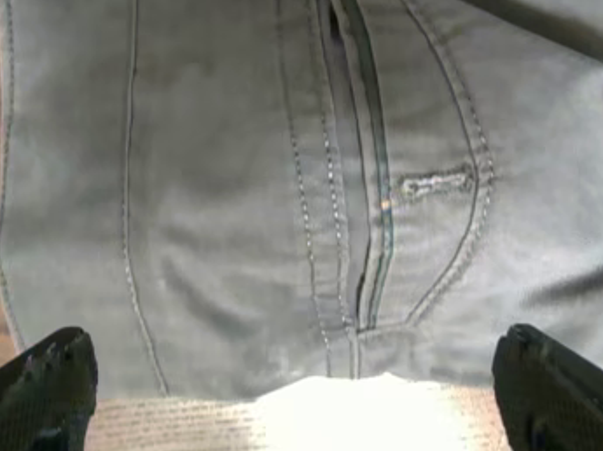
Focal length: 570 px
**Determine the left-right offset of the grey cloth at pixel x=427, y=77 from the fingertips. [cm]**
Right by 3.3 centimetres

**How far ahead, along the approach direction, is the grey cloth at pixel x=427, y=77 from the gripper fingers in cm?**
About 6.4 centimetres

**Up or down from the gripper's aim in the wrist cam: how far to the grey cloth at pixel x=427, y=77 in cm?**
Up by 2.7 centimetres

